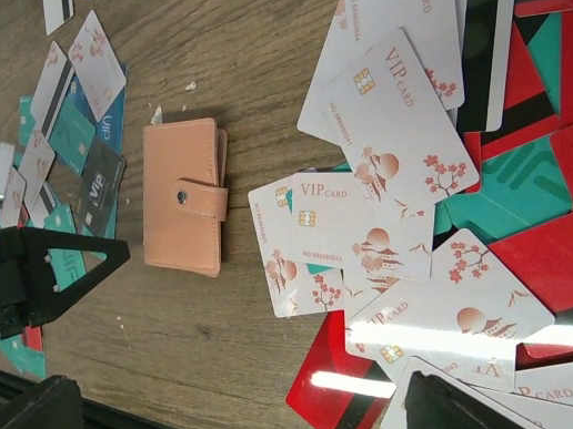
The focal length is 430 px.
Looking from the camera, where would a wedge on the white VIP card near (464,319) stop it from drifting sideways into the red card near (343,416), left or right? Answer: left
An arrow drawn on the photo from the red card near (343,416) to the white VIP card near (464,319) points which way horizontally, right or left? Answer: right
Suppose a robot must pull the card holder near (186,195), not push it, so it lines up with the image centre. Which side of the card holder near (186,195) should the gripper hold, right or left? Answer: right
